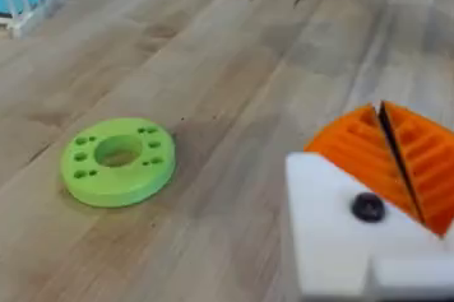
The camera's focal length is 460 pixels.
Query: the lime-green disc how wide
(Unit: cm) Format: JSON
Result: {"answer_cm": 8.8}
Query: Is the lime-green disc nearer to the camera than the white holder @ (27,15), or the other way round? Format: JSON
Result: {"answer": "lime-green disc"}
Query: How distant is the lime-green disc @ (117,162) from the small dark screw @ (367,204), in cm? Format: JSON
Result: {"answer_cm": 32.2}
